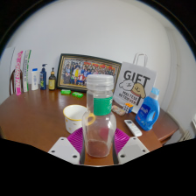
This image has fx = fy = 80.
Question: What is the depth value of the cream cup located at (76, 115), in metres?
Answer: 0.319 m

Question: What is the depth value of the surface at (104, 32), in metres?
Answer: 0.580 m

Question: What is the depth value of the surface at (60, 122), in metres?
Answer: 0.309 m

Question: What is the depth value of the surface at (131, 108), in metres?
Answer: 0.511 m

